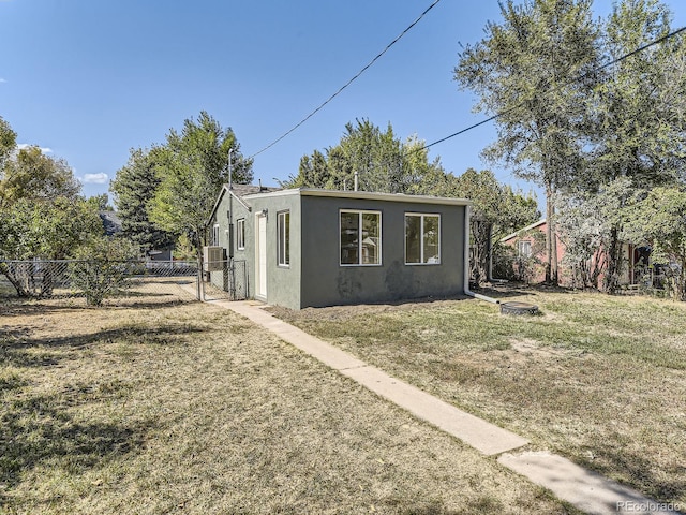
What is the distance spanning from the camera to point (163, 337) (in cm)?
681

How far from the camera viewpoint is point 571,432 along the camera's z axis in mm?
3391

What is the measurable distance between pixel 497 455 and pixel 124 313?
336 inches

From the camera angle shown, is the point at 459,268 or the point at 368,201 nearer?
the point at 368,201

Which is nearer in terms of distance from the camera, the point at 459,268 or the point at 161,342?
the point at 161,342

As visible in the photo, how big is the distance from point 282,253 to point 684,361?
25.6ft

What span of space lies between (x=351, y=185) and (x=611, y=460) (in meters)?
33.8

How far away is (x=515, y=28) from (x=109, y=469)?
58.9 ft

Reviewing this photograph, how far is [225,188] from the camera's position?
13680 mm

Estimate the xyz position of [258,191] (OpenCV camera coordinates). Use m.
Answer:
(-2.79, -2.19, 13.66)

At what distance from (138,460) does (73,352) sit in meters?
3.69

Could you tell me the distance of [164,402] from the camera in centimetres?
402

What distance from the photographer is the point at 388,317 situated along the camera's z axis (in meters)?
8.68

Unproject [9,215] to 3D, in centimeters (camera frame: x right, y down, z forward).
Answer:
(-874, -111, 1078)

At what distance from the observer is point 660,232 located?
37.7 ft

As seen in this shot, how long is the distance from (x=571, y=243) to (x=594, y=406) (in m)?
11.7

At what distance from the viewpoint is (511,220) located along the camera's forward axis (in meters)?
14.8

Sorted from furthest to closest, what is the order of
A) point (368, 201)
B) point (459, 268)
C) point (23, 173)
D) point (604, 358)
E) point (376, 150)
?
point (376, 150) > point (23, 173) > point (459, 268) > point (368, 201) > point (604, 358)

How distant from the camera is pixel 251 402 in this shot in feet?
13.3

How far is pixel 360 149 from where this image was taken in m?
31.9

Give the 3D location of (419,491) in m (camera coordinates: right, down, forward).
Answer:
(0.48, 1.47, 2.58)

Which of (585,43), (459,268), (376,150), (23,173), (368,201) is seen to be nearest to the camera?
(368,201)

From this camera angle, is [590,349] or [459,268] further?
[459,268]
